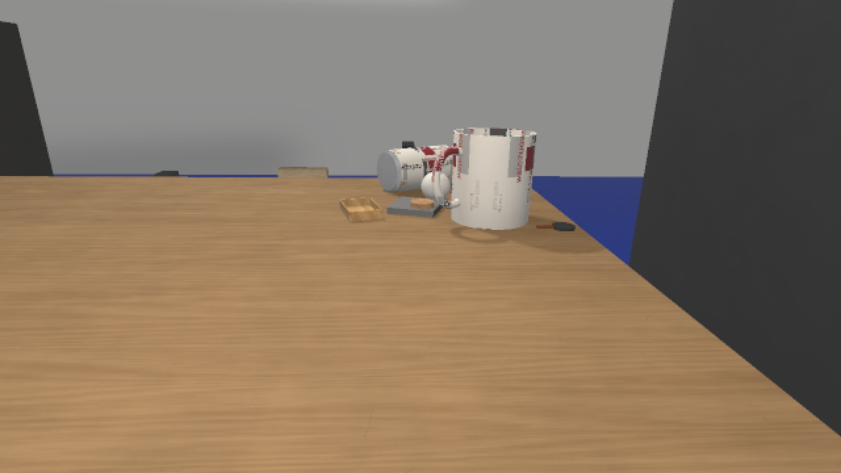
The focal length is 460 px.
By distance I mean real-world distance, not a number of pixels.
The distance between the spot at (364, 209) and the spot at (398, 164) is 4.1in.
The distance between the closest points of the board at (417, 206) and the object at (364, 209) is 0.4in.
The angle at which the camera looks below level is 19 deg.
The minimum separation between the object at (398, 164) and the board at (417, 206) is 1.5in.
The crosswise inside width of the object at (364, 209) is 1.6in.
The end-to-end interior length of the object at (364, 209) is 2.5in.
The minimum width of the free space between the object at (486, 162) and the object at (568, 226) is 0.6in.
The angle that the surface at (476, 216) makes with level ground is 89 deg.
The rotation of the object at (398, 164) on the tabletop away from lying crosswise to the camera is 37 deg.
